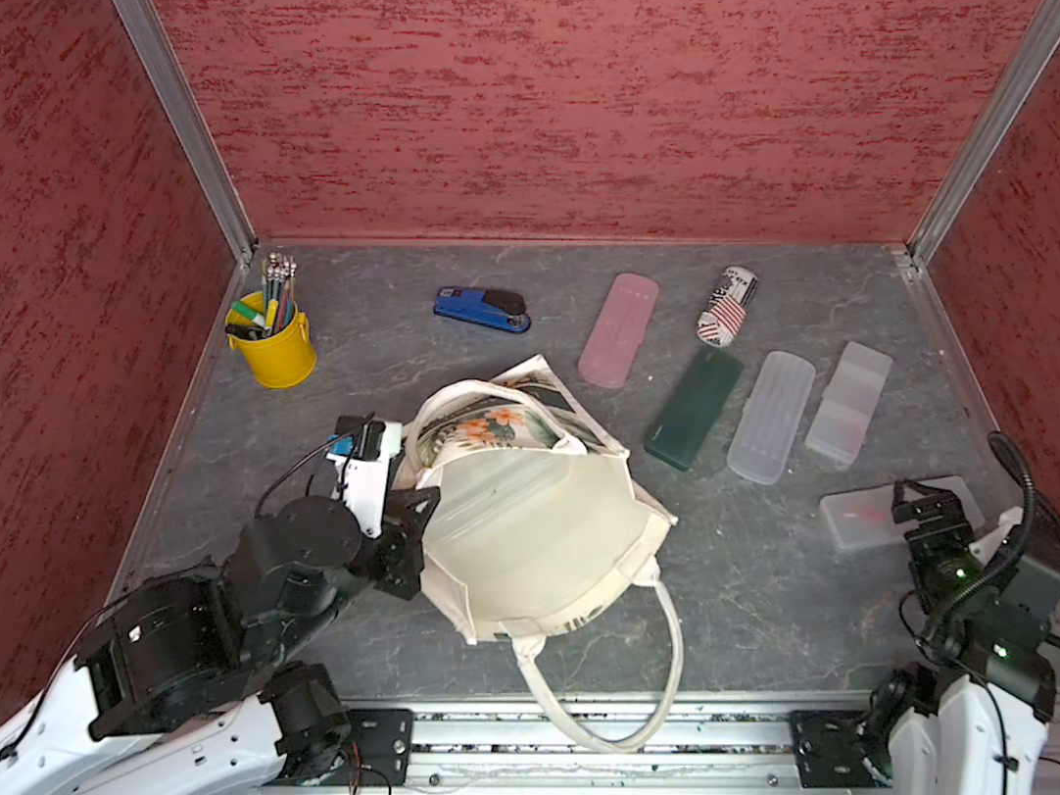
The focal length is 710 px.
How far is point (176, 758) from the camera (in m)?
0.588
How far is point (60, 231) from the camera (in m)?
0.810
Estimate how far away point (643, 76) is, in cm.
100.9
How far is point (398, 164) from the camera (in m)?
1.136
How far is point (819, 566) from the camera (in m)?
0.887
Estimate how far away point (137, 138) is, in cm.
95.9
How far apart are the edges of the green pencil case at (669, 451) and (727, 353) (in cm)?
18.4
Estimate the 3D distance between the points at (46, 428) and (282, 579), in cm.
51.5
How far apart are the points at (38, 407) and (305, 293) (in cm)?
44.6
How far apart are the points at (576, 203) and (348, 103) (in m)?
0.393
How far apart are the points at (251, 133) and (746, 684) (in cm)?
102.0
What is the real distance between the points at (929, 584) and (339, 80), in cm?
96.7
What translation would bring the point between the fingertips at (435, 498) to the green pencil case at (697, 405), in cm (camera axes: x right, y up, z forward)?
32.0, 3.9, 36.7
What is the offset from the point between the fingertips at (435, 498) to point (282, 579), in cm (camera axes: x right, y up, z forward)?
-6.0, 0.6, -21.8
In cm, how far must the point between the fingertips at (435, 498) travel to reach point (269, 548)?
23.6
